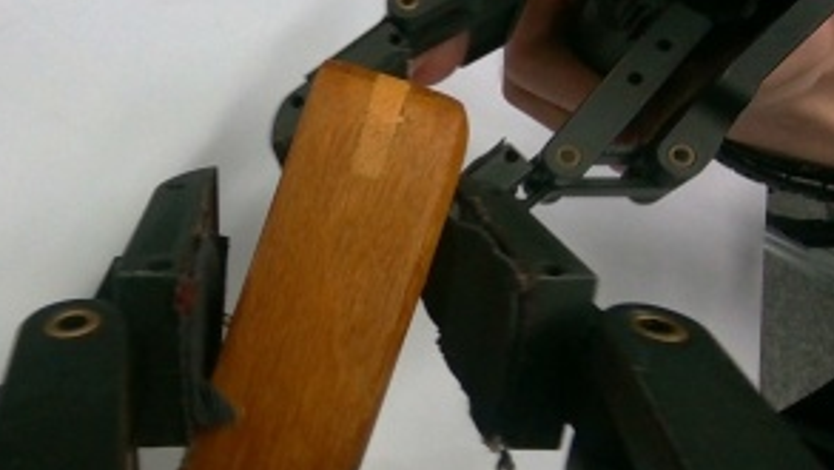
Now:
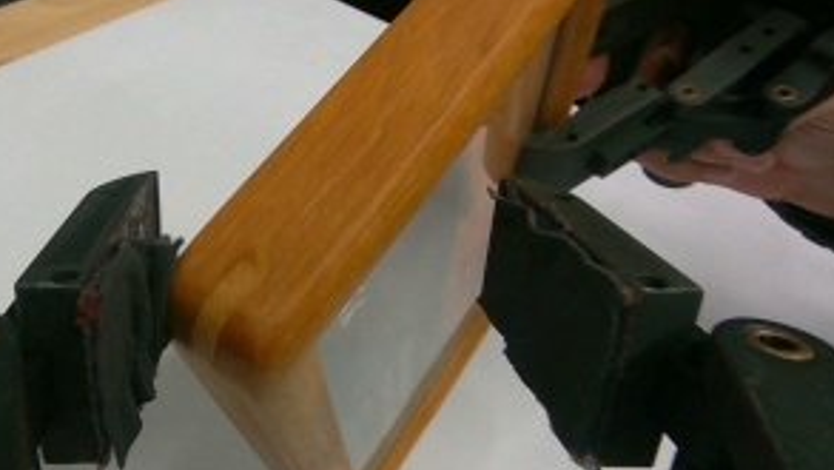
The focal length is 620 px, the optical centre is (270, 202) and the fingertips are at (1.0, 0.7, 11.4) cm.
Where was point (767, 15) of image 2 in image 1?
[664, 13]
